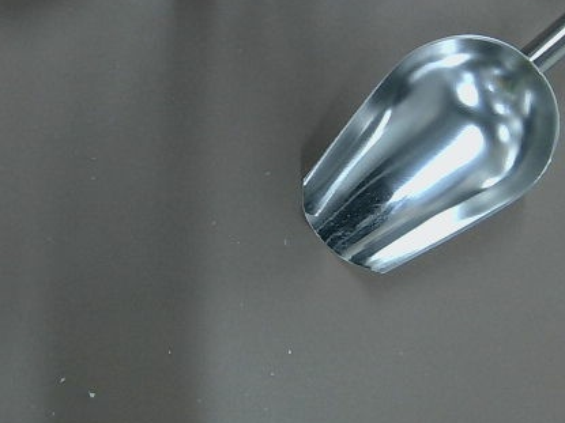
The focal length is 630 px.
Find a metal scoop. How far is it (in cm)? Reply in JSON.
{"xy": [452, 136], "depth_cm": 35.3}
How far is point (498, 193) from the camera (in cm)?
34.6
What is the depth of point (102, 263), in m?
0.38
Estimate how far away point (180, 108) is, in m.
0.38
